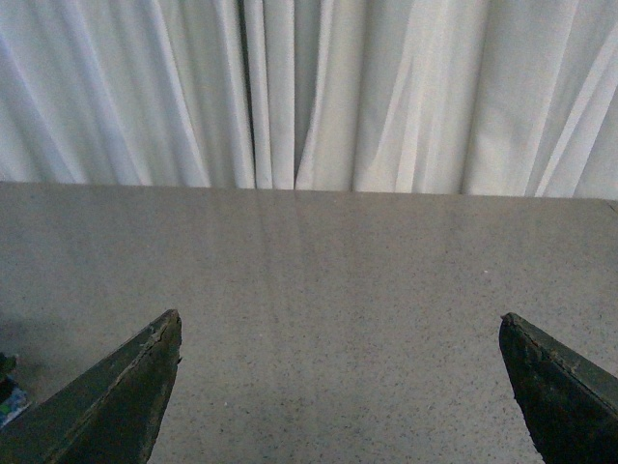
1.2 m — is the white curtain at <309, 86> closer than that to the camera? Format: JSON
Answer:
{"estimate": true}
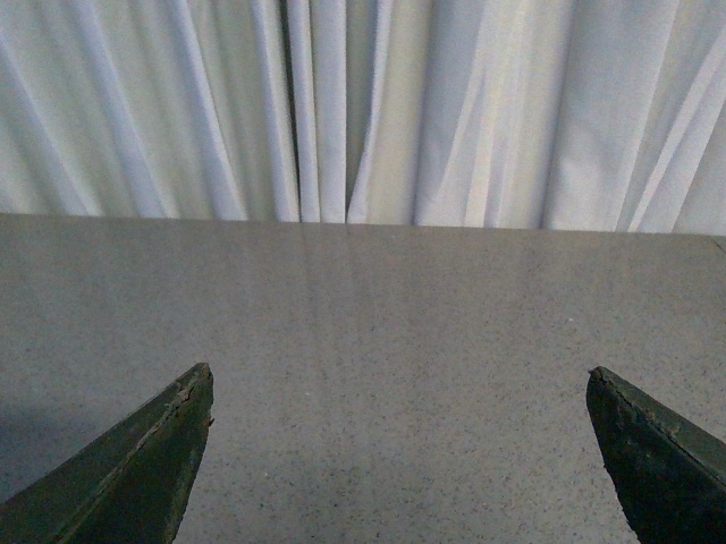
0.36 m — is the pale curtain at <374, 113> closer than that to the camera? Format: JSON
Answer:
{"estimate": false}
